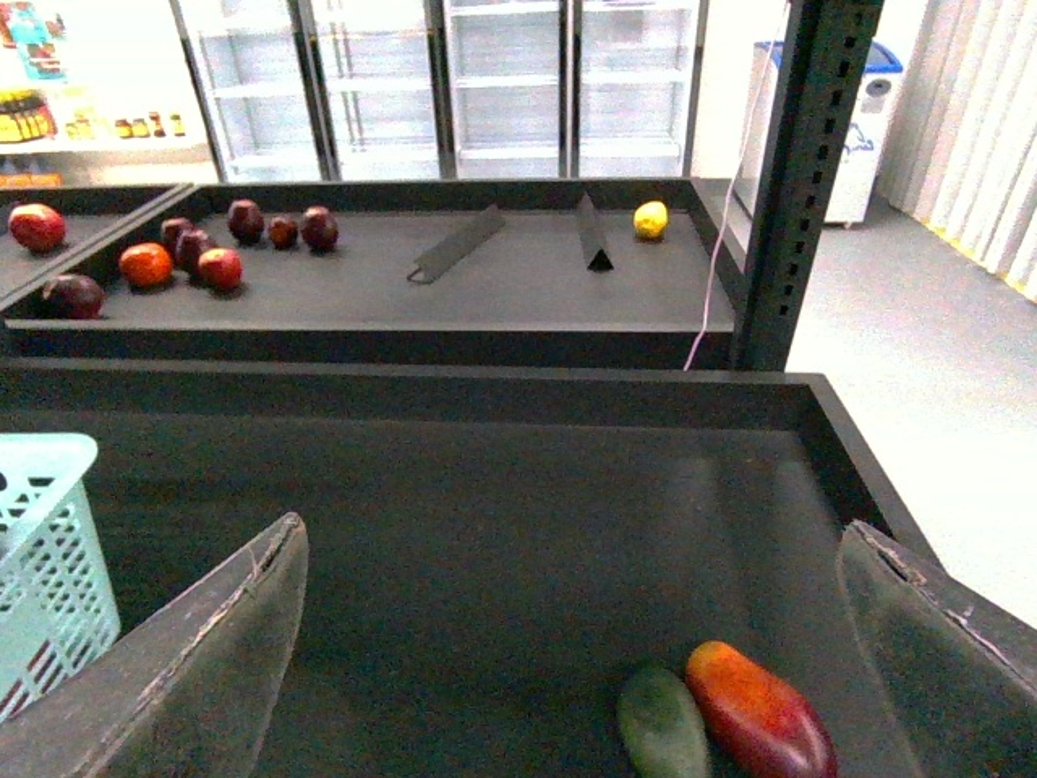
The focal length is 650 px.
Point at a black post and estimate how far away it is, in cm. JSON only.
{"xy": [830, 36], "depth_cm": 60.8}
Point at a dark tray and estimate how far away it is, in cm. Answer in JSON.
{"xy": [553, 574], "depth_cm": 62.5}
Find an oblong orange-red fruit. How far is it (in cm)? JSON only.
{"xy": [757, 717], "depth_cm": 45.0}
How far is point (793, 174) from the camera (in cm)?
68.4
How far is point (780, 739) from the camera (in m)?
0.437
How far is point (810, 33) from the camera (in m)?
0.626
